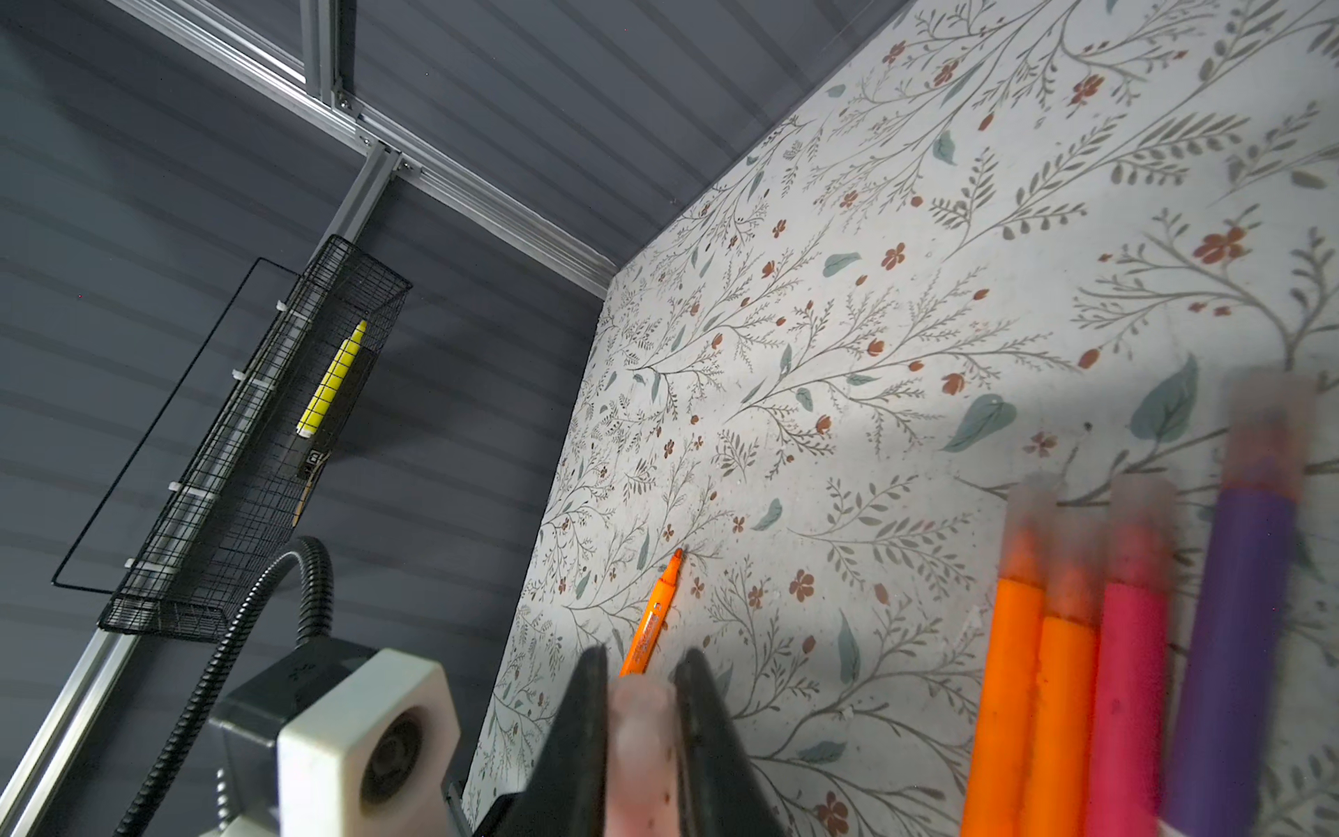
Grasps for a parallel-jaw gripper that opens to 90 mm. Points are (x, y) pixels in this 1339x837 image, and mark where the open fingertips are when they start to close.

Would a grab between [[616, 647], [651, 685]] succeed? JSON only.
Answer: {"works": false, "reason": "misses"}

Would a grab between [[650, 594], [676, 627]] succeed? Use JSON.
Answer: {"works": true}

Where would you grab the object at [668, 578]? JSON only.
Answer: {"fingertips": [[648, 589], [686, 620]]}

